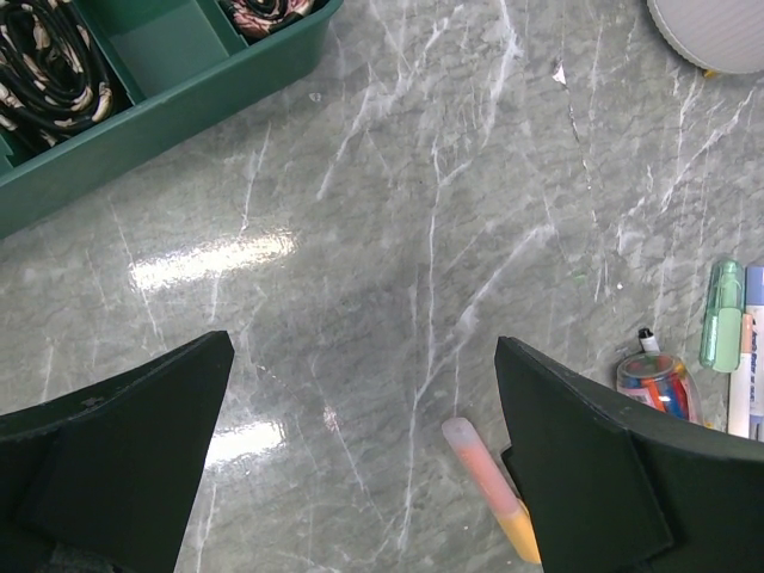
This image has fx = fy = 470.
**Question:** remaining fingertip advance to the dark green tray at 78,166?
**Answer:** That'd be 10.8 cm.

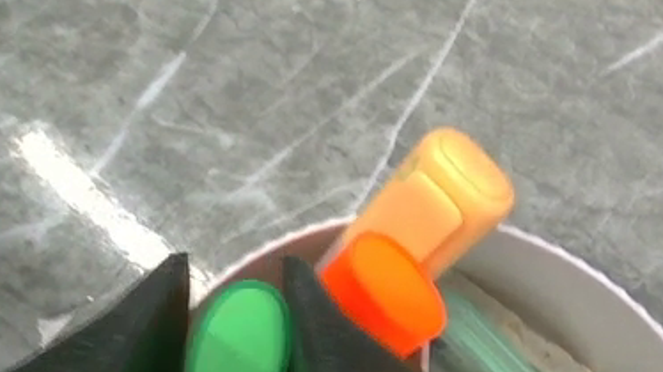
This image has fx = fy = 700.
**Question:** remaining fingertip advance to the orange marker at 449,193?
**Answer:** That'd be 1.0 cm.

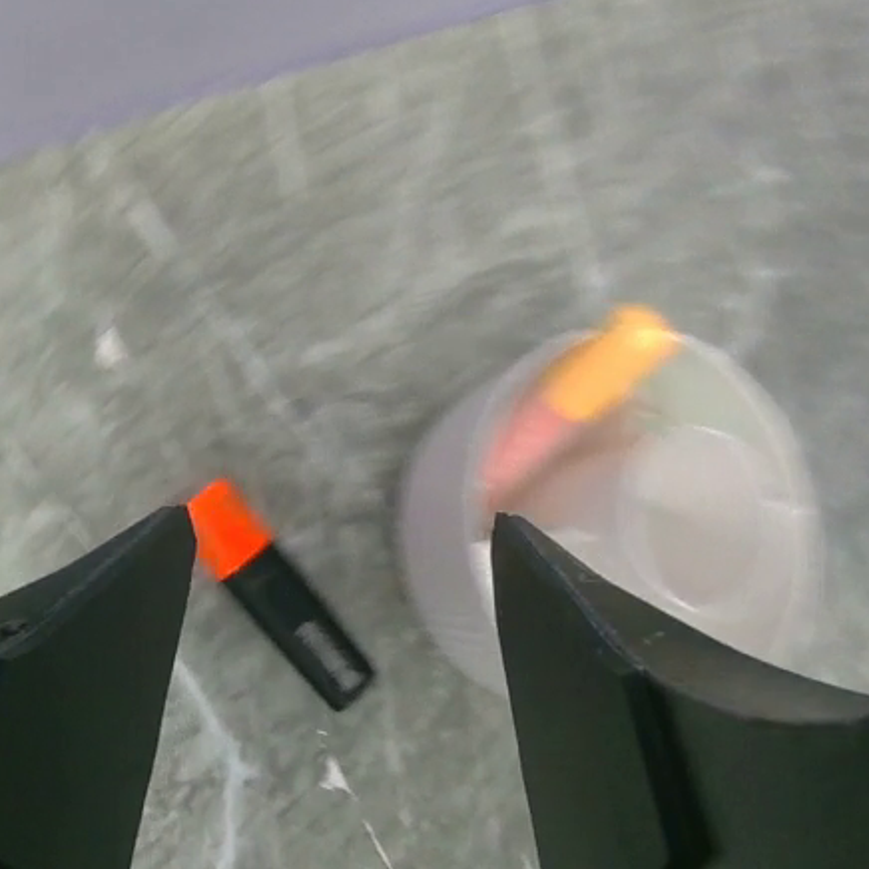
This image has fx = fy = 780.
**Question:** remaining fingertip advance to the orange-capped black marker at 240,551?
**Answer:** That'd be 7.8 cm.

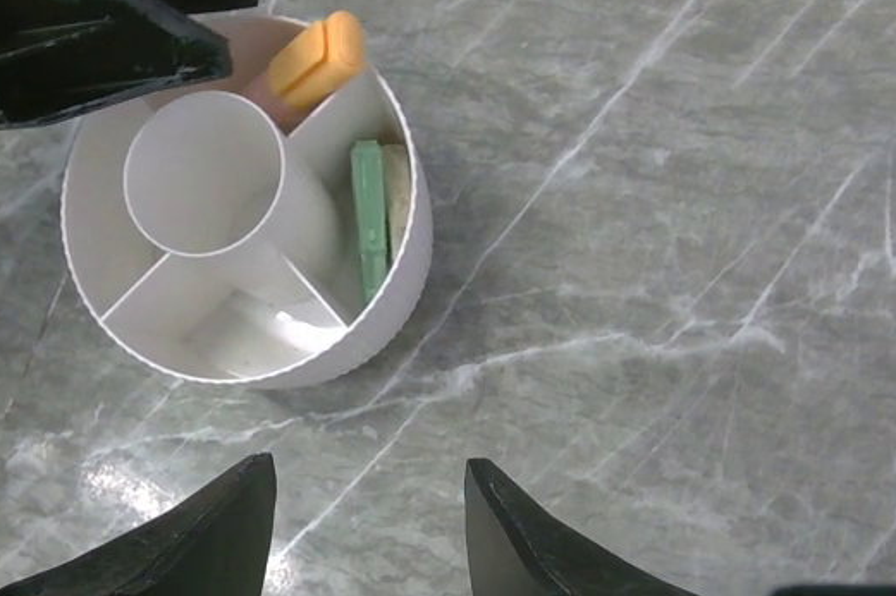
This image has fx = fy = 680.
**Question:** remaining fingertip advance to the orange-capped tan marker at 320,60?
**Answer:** That'd be 16.7 cm.

